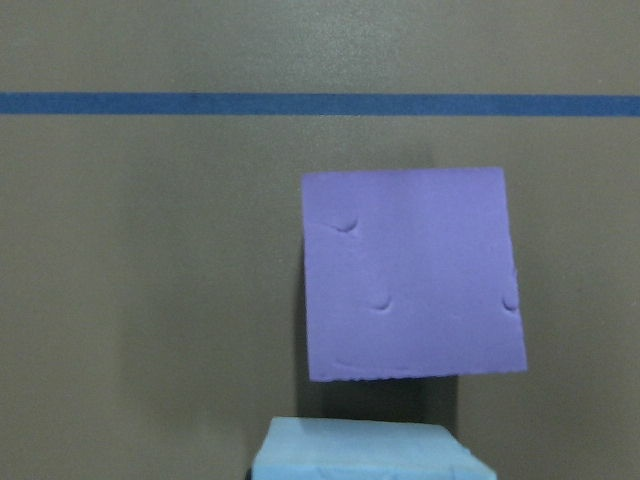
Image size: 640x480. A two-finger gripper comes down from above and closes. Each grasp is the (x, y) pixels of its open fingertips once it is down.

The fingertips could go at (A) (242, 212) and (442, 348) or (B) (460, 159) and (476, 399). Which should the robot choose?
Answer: B

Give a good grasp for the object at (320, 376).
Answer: [[392, 169], [405, 390]]

